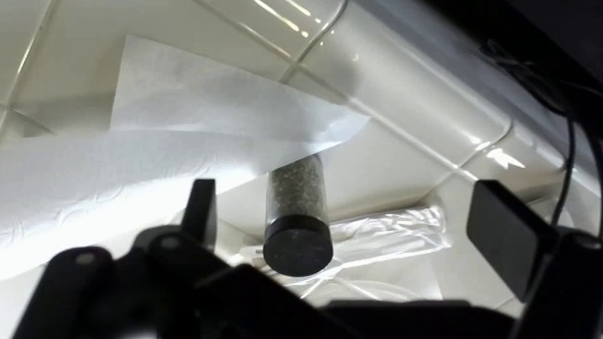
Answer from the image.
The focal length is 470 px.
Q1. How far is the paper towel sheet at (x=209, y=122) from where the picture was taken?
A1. About 35.0 cm from the camera.

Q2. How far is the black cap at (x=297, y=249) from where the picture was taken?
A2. About 29.5 cm from the camera.

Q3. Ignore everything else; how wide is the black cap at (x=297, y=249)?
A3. Around 4.2 cm, I'd say.

